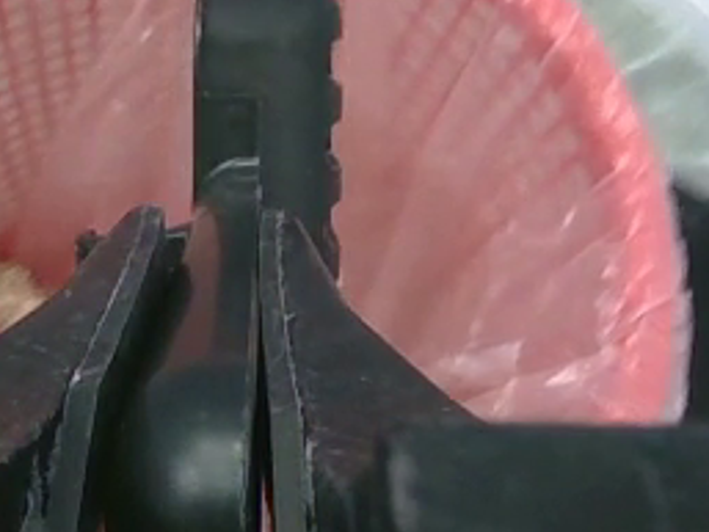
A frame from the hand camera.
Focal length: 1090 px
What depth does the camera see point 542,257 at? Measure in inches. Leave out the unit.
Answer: 12.0
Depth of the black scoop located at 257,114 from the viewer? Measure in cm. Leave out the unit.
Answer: 18.9
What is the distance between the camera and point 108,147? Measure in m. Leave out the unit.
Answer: 0.389
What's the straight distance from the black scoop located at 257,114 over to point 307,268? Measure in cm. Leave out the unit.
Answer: 7.0
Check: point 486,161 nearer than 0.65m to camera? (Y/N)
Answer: Y
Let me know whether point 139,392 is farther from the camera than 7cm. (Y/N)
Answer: Y
